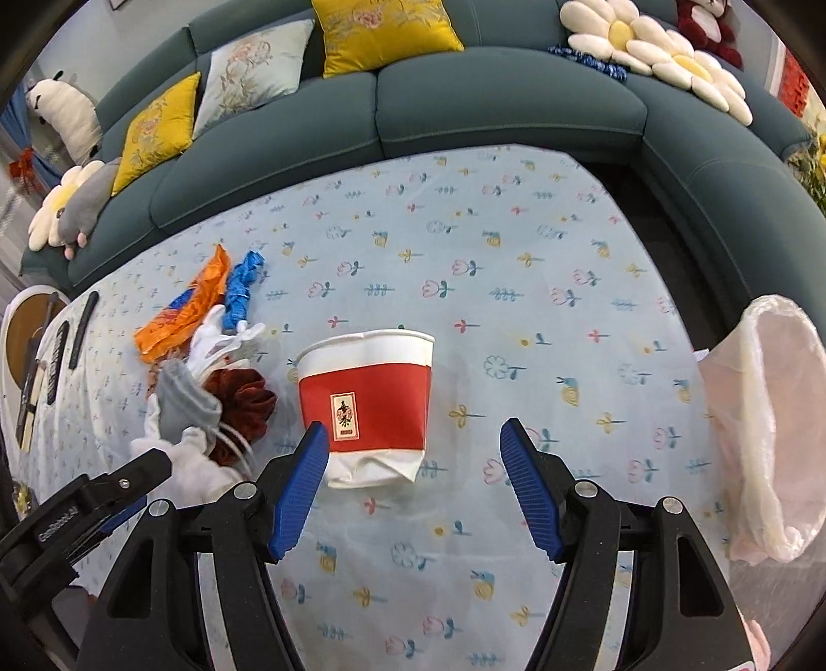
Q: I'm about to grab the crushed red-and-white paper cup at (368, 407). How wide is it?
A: 0.075 metres.
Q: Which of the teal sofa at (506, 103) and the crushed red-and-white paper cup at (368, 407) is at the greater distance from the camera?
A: The teal sofa.
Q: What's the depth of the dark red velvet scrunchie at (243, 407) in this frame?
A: 0.196 metres.
